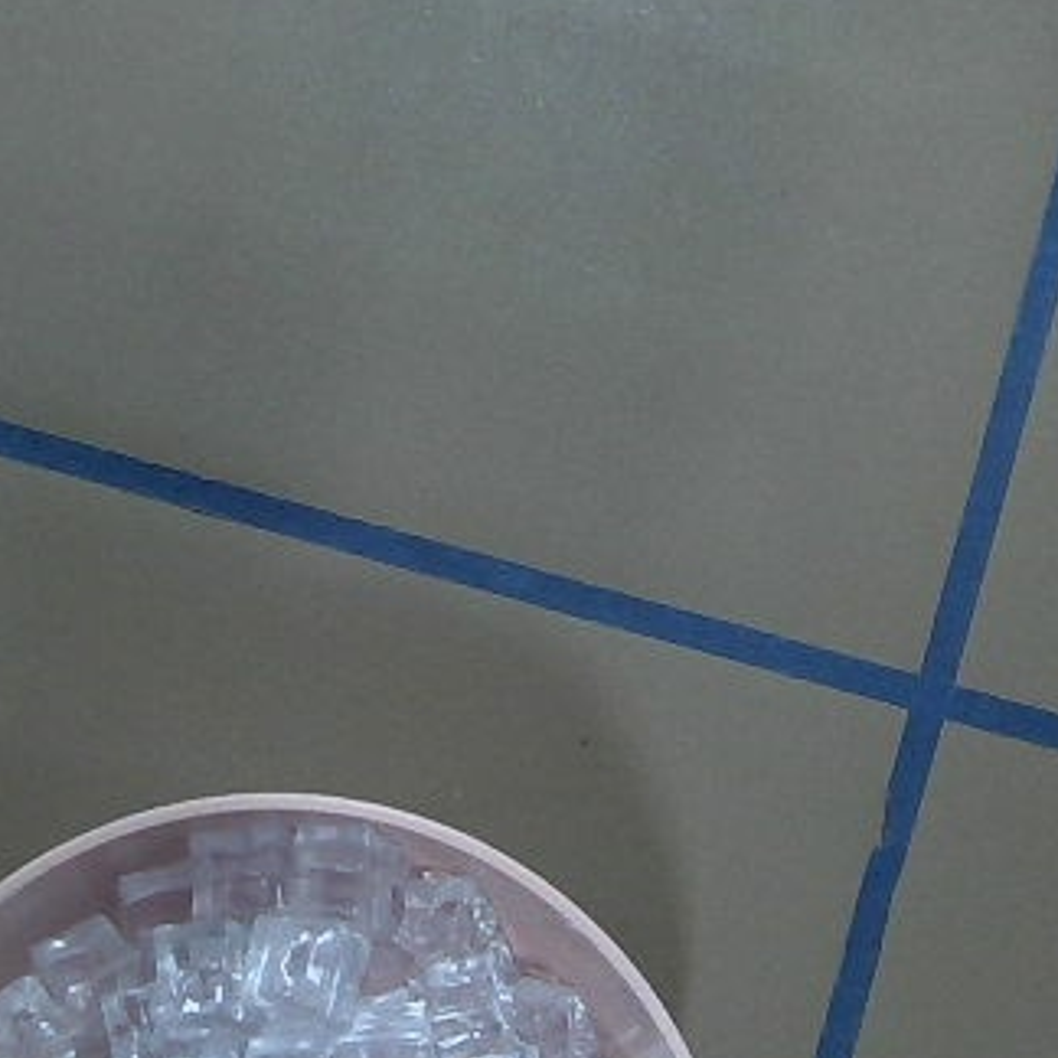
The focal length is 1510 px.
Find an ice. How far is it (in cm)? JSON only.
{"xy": [305, 968], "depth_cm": 35.9}
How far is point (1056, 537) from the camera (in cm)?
42.4
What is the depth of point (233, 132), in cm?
43.3
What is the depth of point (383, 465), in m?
0.428
